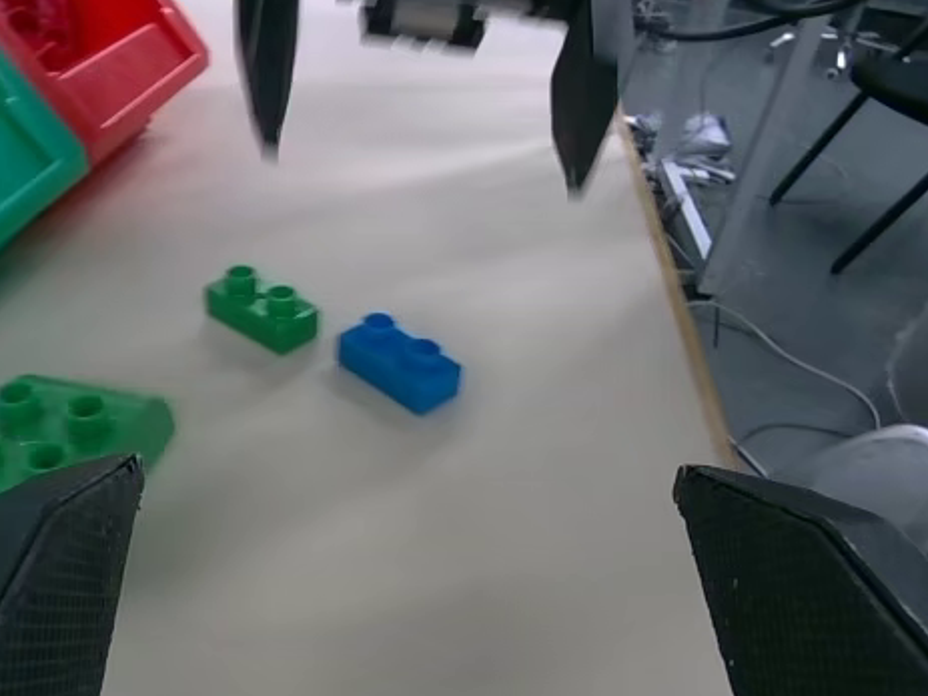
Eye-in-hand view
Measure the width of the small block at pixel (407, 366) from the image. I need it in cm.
1.6 centimetres

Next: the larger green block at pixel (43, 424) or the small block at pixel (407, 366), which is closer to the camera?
the larger green block

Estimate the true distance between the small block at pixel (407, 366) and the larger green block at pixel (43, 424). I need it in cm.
8.7 centimetres

